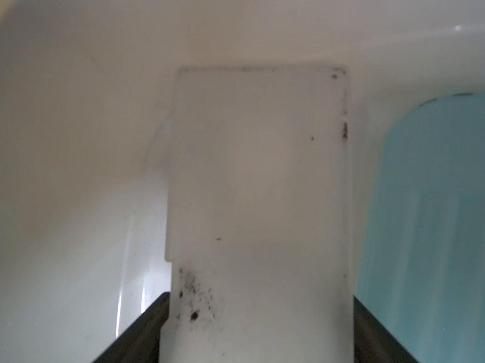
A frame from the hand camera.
| three-part end effector move to the teal pencil case at x=468, y=221 (centimetres; count right and down and forward as positive) | (+8.7, -3.7, +0.7) |
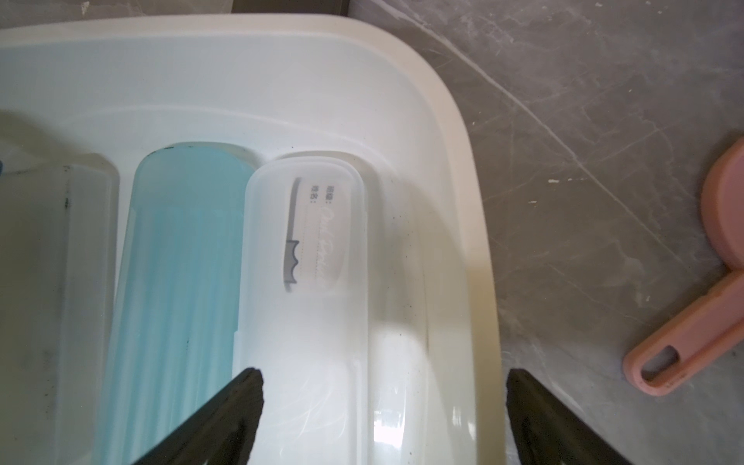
| three-part end effector move to the light blue pencil case at x=181, y=262 (centimetres; use signs: + is right and down and forward) | (-12.0, -0.2, +7.2) |
